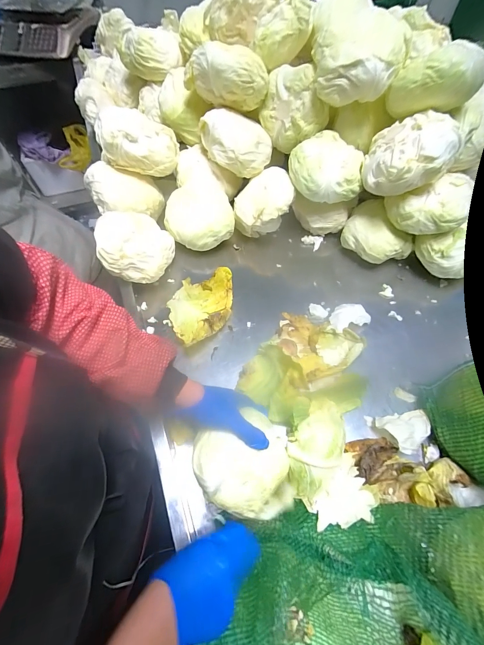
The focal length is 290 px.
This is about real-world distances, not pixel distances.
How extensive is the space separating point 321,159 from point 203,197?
0.249 m

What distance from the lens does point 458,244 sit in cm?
53.0

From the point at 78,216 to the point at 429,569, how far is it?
1919 millimetres

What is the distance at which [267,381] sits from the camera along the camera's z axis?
0.497 m

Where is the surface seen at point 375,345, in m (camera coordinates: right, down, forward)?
(0.246, 0.043, 0.535)

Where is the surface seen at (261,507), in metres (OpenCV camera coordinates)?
(0.025, 0.230, 0.359)

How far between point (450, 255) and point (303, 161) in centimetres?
32.4

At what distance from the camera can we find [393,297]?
0.583m

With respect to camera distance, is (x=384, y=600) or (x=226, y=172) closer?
(x=384, y=600)

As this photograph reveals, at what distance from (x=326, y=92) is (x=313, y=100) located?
4.9cm

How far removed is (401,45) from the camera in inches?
17.19

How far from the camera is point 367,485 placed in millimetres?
394

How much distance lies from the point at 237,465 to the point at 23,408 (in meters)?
0.251

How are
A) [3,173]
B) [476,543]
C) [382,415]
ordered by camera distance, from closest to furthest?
[476,543], [382,415], [3,173]

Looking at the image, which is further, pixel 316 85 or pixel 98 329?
pixel 316 85

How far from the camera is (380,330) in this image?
552mm

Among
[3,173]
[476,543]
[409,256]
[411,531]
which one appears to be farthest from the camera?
[3,173]

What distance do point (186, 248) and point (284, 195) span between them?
0.240m

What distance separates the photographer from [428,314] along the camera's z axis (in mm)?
561

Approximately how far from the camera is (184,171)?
2.155 ft

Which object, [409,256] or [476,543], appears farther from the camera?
[409,256]

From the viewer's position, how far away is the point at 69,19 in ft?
3.294

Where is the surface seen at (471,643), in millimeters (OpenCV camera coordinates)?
(201, 281, 253)
